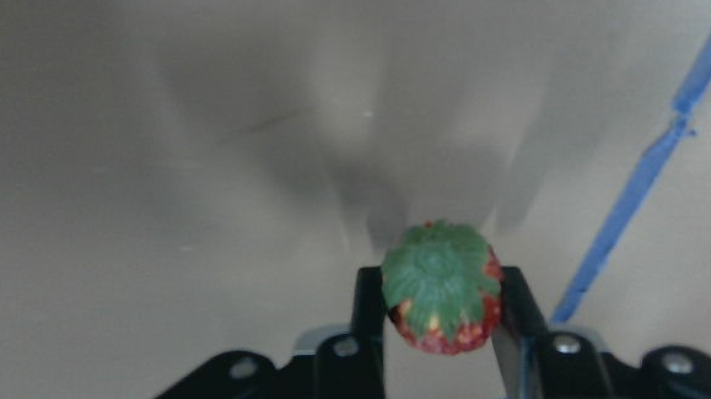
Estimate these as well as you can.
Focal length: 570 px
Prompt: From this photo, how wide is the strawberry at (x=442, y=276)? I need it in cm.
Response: 2.9 centimetres

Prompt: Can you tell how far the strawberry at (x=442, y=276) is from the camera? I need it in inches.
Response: 5.4 inches

